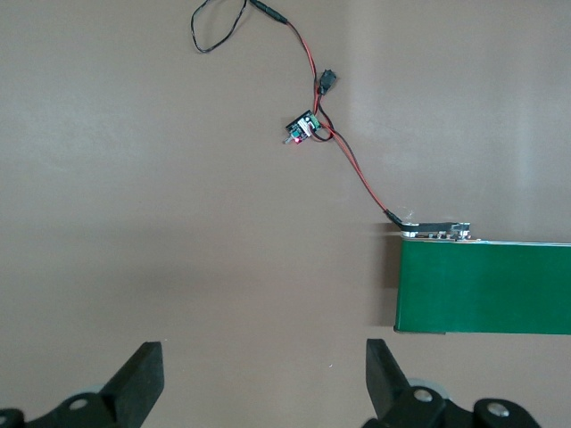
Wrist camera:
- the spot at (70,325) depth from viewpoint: 0.616 meters
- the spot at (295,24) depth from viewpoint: 0.560 meters
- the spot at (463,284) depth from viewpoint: 0.548 meters
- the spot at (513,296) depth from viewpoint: 0.551 meters
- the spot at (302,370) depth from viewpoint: 0.636 meters
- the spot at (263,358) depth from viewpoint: 0.632 meters
